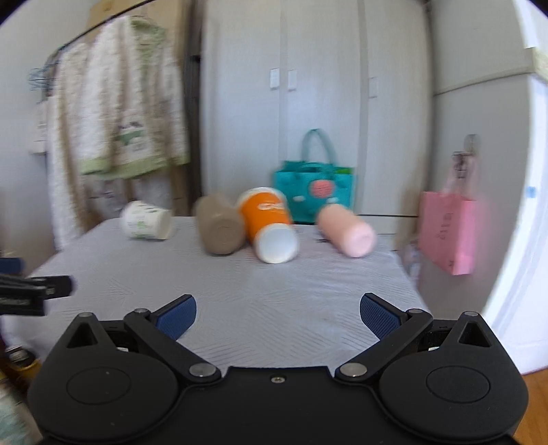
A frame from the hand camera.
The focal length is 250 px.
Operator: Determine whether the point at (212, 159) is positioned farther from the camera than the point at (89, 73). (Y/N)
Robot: Y
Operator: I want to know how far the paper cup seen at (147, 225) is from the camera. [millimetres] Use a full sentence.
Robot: In this image, the depth of the paper cup seen at (147, 225) is roughly 395 mm.
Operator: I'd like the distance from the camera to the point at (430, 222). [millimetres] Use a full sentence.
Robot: The camera sees the point at (430, 222) at a depth of 910 mm.
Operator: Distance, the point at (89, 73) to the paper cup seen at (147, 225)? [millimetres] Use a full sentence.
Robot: The 3D distance between the point at (89, 73) and the paper cup seen at (147, 225) comes to 659 mm.
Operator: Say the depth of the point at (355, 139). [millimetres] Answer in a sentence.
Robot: The distance between the camera and the point at (355, 139) comes out to 1030 mm.
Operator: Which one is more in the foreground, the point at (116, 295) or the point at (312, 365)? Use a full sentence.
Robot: When the point at (116, 295) and the point at (312, 365) are compared by distance to the camera, the closer is the point at (312, 365).
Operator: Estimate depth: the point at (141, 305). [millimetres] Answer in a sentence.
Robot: The distance between the camera and the point at (141, 305) comes out to 263 mm.
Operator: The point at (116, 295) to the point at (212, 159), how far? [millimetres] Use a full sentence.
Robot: The real-world distance between the point at (116, 295) and the point at (212, 159) is approximately 908 mm.
